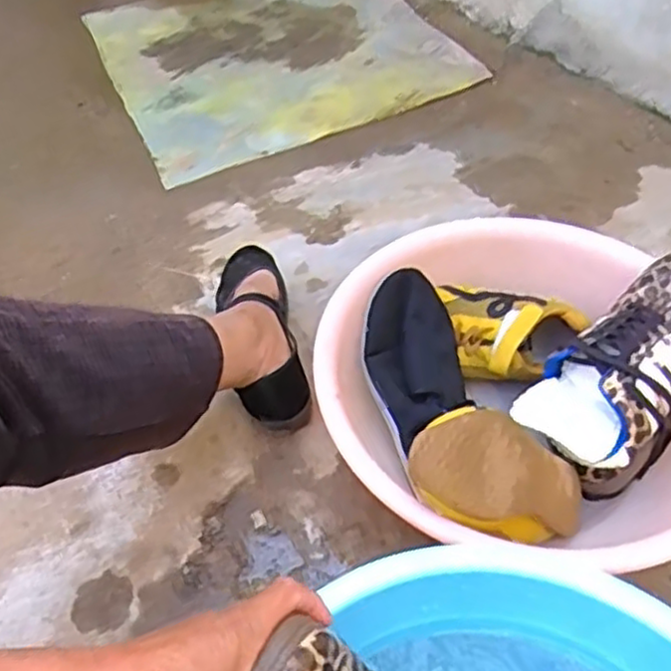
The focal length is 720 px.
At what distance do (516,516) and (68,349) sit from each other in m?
0.362

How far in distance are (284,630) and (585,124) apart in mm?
929

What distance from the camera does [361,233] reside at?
3.115 feet

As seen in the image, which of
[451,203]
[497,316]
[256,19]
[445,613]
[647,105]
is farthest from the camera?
[256,19]

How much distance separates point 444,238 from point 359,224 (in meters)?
0.231

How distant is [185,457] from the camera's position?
2.342 feet

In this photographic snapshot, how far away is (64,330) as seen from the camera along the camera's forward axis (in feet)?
1.633

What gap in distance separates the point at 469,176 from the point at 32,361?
28.88 inches

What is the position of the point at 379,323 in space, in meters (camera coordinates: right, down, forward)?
(0.043, -0.013, 0.710)

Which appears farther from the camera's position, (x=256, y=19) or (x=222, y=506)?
(x=256, y=19)

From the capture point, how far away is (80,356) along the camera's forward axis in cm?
49.5

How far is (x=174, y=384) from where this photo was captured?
586 mm

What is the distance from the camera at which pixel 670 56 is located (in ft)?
3.341

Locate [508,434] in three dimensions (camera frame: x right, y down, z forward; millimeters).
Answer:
(135, 78, 583)

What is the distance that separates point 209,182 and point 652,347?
2.201ft

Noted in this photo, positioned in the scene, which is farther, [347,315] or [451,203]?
[451,203]

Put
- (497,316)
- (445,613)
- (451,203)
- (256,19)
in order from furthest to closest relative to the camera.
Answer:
(256,19)
(451,203)
(497,316)
(445,613)

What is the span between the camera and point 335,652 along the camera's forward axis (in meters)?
0.393

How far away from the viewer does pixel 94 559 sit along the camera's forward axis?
0.651m

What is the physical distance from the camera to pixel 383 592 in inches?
19.50

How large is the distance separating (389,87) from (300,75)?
0.164 meters

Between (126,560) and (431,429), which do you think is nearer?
(431,429)

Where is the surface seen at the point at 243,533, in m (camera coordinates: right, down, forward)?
(-0.085, 0.181, 0.667)
